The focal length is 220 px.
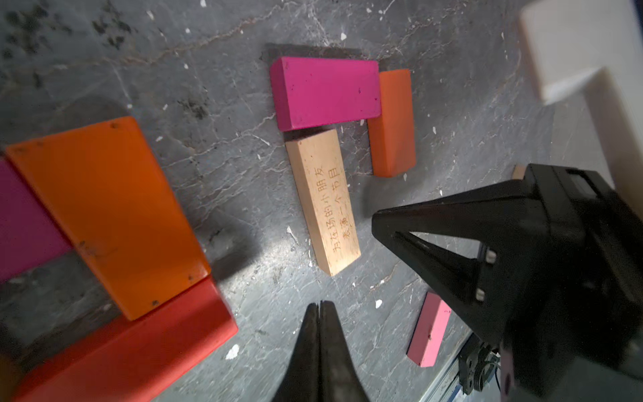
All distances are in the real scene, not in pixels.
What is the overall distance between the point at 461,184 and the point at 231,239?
0.223m

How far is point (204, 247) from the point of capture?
0.322 ft

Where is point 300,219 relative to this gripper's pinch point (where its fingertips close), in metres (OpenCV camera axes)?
(-0.011, -0.036, 0.029)

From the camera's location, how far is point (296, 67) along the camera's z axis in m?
0.096

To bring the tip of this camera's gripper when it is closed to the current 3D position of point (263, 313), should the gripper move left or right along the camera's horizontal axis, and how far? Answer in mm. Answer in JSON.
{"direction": "left", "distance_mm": 30}

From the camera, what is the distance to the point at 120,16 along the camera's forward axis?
0.242ft

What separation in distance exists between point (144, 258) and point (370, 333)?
164mm

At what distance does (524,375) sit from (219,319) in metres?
0.117

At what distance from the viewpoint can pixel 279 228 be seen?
0.118 metres

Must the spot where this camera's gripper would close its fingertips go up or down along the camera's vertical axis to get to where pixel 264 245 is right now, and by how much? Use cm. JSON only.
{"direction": "up", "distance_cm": 2.5}

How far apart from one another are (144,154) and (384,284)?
0.170 m

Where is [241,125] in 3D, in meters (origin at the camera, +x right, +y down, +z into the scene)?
(-0.035, -0.028, 0.100)

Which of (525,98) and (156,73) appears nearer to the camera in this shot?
(156,73)

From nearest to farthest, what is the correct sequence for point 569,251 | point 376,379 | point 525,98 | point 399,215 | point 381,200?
point 569,251 → point 399,215 → point 381,200 → point 376,379 → point 525,98

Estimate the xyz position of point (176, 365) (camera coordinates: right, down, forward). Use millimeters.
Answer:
(-55, 62, 85)

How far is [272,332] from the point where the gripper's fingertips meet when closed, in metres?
0.046

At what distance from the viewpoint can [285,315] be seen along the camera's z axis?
12.8cm

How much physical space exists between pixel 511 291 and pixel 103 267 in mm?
150

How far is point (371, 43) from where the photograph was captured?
136 mm

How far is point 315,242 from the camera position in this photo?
0.409 ft

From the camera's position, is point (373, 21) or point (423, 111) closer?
point (373, 21)

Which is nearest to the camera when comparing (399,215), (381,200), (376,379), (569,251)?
(569,251)

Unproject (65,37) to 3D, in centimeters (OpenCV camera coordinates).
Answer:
(-7.7, -4.4, 6.8)

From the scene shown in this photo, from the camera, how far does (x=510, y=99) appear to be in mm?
270

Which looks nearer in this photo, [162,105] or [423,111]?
[162,105]

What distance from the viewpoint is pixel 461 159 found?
0.220m

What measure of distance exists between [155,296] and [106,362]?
23 millimetres
